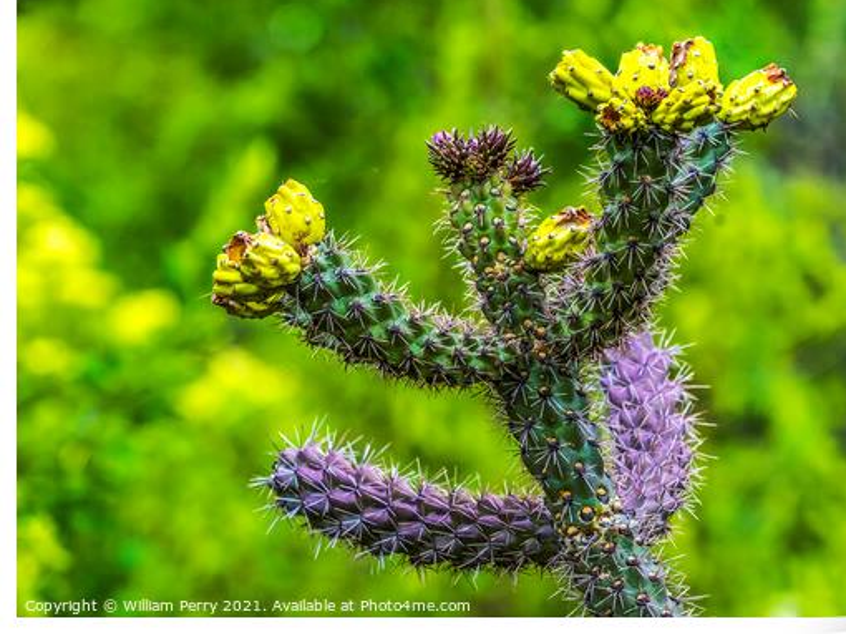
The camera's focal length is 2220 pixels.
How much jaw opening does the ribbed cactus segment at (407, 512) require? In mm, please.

Roughly 29 mm

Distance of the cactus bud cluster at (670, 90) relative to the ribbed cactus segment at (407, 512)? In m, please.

Roughly 0.208 m

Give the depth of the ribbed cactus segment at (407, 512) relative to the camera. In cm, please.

Roughly 88.5 cm

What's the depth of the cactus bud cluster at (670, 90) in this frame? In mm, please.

Roughly 798 mm

